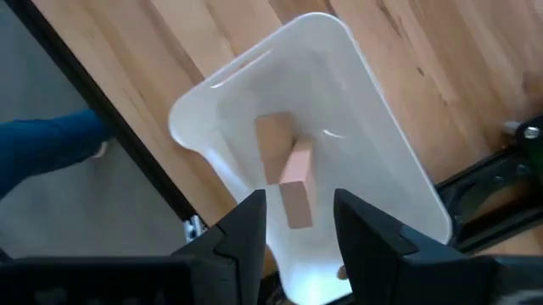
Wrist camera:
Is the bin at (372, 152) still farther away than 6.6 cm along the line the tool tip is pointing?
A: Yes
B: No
A
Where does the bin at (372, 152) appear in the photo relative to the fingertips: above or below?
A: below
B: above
B
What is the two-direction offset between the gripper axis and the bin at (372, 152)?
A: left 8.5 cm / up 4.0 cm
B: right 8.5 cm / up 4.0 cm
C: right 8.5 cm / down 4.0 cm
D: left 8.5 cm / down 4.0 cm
C
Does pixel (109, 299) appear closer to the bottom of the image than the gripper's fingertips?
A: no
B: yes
B
